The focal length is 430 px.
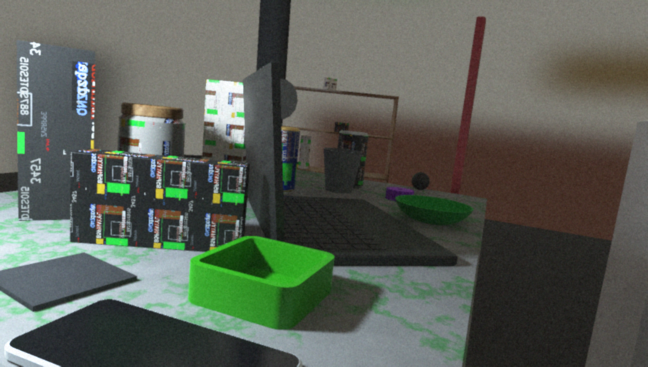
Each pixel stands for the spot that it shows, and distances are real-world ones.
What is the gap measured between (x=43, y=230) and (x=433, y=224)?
51.4cm

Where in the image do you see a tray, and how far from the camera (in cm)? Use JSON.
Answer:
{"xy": [258, 292], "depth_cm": 30.1}

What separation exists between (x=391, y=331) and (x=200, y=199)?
0.229m

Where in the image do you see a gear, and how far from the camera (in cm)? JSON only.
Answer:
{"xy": [396, 192], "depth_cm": 83.5}

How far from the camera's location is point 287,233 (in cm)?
49.3

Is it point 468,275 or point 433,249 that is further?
point 433,249

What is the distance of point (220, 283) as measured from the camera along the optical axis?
0.313 metres

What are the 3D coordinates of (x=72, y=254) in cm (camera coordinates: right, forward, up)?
(-22.6, 38.6, -6.4)

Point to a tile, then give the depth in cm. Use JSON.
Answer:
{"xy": [60, 280], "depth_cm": 33.3}

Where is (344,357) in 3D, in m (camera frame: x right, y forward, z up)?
(0.013, 0.274, -0.111)

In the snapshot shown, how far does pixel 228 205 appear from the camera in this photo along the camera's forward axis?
435 mm

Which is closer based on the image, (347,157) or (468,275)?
(468,275)

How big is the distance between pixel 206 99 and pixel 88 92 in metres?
0.245

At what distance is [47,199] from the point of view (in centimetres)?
48.8

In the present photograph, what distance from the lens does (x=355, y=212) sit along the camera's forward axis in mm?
648

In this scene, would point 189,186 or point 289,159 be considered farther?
point 289,159

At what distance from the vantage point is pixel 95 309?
286mm

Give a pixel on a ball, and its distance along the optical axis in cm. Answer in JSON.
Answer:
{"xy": [420, 180], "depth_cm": 99.4}

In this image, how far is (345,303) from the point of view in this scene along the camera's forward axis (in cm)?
35.3

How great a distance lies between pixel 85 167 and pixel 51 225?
0.364ft

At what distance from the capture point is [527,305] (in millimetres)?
2485
